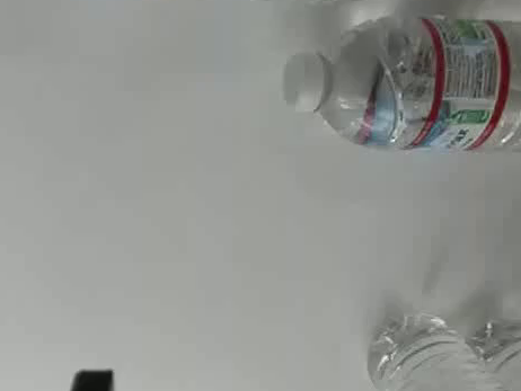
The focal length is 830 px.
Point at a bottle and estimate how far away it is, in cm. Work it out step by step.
Location: (431, 82)
Opposite edges: (471, 150), (474, 21)
Size in the image = √((474 − 471)² + (150 − 21)²) = 129 px
Physical size ≈ 6.2 cm
Depth = focal length × physical size / size in the image = 830 × 6.2 / 129 = 39.9 cm
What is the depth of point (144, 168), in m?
0.441
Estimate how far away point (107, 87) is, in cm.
41.1
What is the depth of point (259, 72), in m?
0.427
